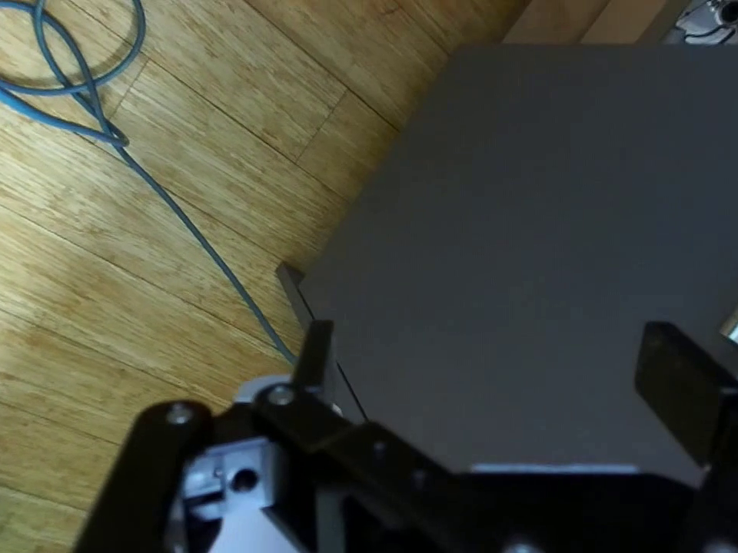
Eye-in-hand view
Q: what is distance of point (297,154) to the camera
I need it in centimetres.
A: Roughly 86.4 centimetres
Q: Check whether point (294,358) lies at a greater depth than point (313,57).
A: Yes
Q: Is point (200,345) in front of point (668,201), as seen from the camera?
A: No
